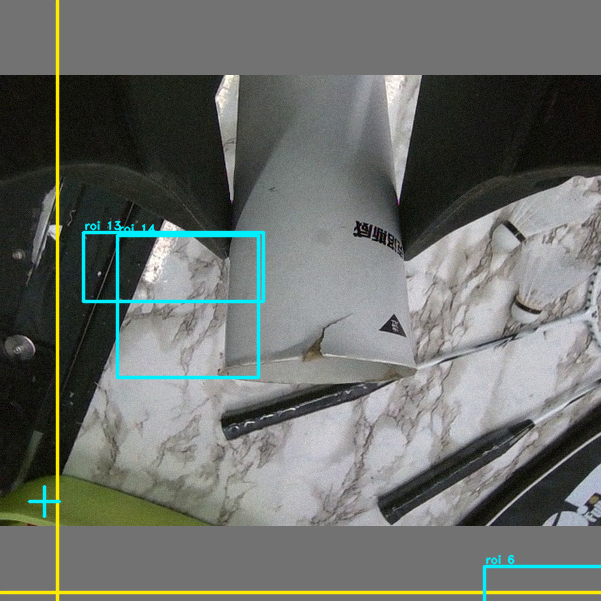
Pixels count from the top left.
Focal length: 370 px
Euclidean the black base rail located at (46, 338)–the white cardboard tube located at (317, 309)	39 cm
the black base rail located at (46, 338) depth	38 cm
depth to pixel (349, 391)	39 cm
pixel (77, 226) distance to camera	35 cm
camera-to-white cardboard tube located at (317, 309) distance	10 cm
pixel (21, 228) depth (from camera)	35 cm
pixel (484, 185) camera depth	8 cm
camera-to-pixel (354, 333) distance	10 cm
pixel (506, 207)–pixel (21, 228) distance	47 cm
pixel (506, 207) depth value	36 cm
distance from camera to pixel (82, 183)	34 cm
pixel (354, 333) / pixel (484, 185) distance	5 cm
